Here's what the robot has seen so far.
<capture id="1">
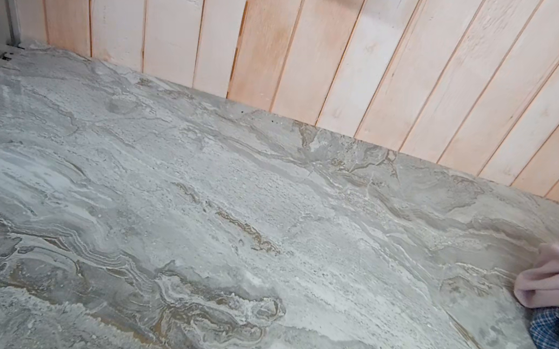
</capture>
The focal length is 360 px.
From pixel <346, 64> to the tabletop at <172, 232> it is 319 mm.
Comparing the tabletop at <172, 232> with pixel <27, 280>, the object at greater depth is the tabletop at <172, 232>.
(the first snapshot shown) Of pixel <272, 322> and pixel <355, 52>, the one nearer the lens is pixel <272, 322>.
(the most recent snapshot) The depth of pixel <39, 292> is 246 mm.
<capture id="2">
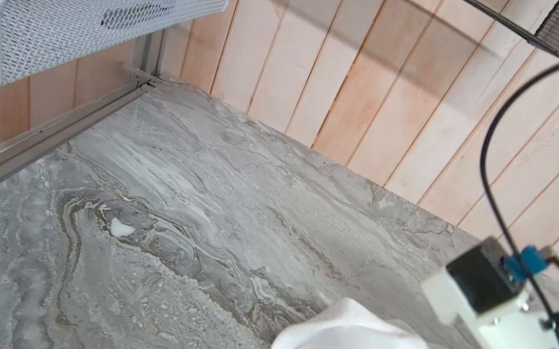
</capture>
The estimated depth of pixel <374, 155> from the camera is 583 mm.
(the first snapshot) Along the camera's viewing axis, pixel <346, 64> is 499 mm out.
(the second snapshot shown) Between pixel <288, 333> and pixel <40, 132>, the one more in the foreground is pixel <288, 333>.
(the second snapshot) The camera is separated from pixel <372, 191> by 544 mm.
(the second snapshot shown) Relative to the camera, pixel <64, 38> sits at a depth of 230 mm.
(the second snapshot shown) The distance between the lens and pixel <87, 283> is 270 mm.
